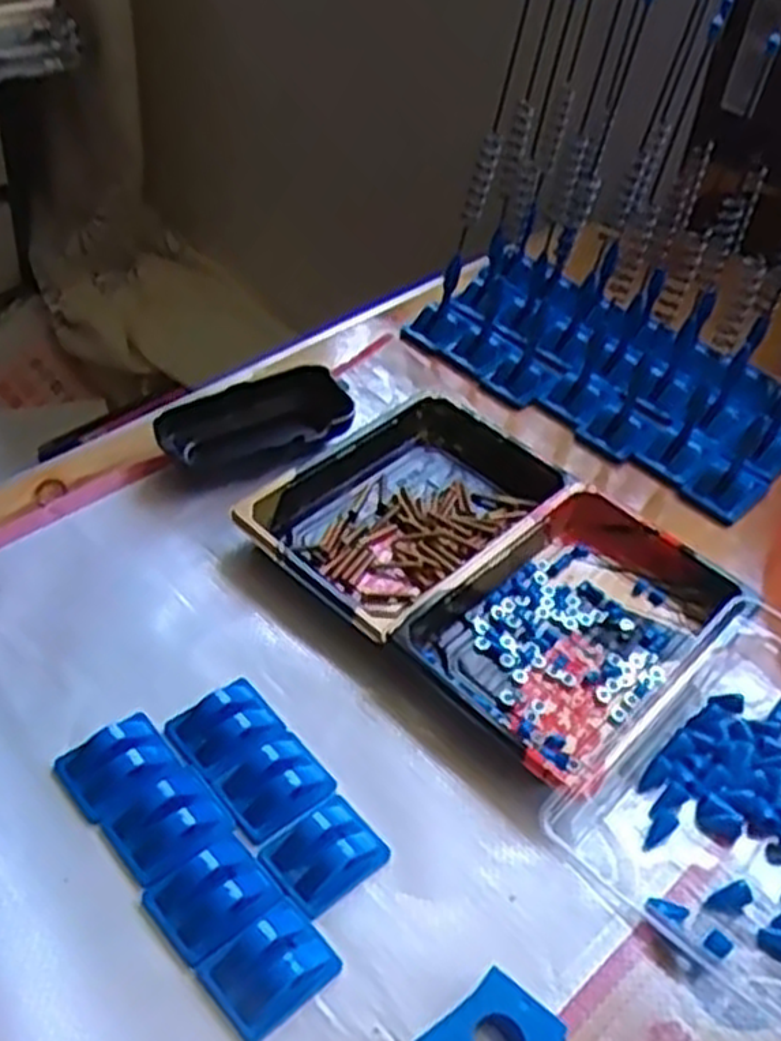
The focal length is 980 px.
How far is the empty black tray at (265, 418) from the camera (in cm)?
55.3
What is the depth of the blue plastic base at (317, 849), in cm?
38.4
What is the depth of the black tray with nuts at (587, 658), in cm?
46.4
